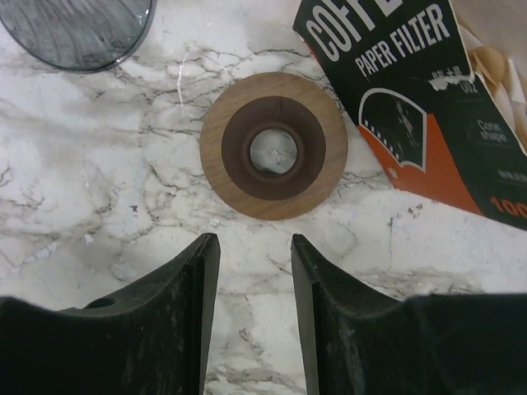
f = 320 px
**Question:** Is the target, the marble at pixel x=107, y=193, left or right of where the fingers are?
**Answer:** left

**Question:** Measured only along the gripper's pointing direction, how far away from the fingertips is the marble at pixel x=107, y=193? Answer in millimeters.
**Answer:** 80

